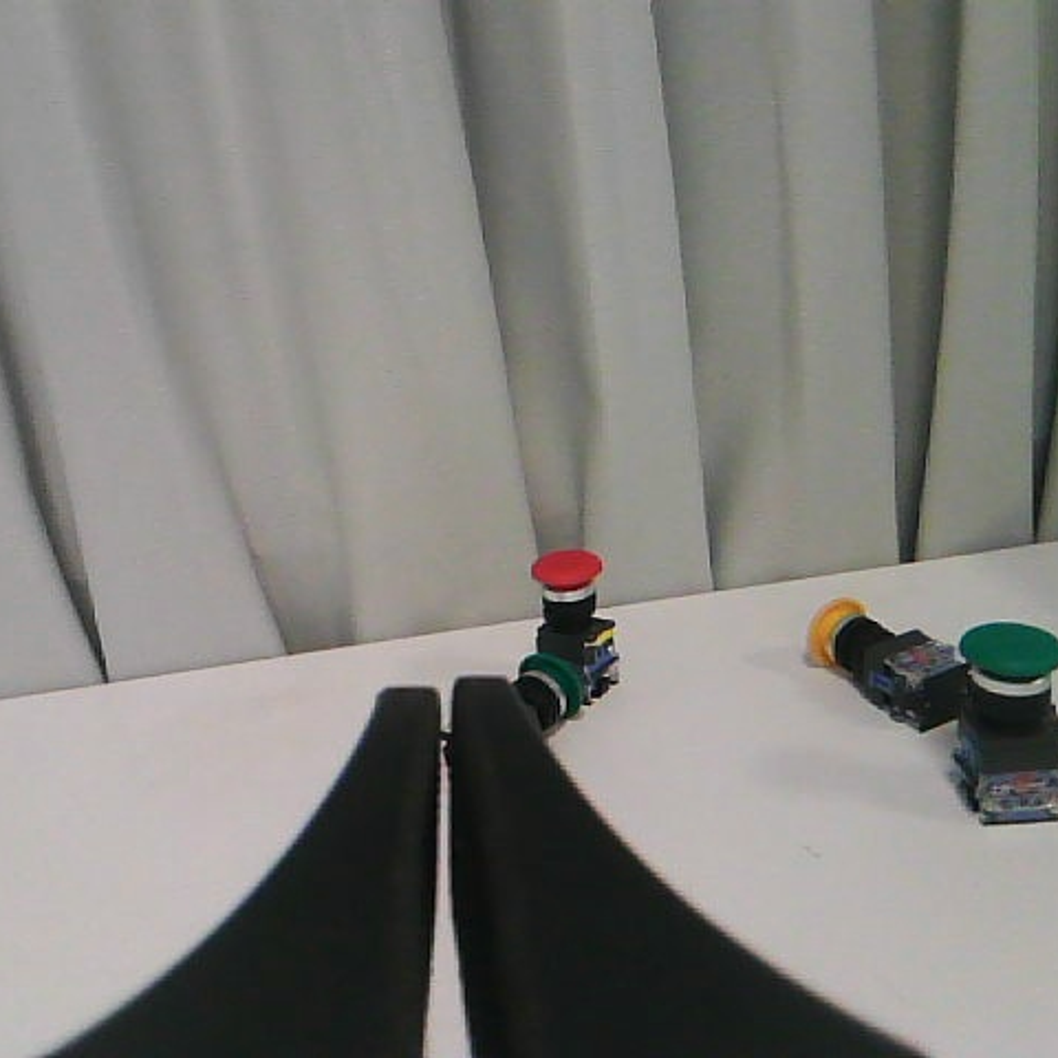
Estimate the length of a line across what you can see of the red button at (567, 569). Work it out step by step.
Physical size ≈ 3.5 cm
Edge pixels: (532, 569), (600, 569)
Size in the image = 600 − 532 = 68 px
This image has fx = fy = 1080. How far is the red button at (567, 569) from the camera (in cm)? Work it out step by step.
Distance = focal length × physical size / size in the image = 1080 × 3.5 / 68 = 55.6 cm
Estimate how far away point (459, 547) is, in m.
0.66
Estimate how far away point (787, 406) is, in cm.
63.8
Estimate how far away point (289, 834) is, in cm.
50.3
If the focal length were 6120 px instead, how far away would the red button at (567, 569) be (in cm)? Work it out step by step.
Distance = focal length × physical size / size in the image = 6120 × 3.5 / 68 = 315.0 cm
